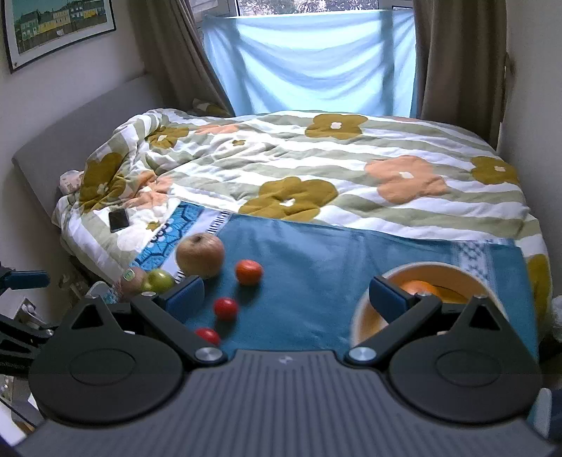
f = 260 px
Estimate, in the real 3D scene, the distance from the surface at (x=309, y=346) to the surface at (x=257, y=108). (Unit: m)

1.642

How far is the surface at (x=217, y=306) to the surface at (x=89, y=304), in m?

0.256

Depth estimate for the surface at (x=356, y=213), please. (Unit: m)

0.724

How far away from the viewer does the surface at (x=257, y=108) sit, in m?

1.653

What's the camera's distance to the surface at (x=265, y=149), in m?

1.078

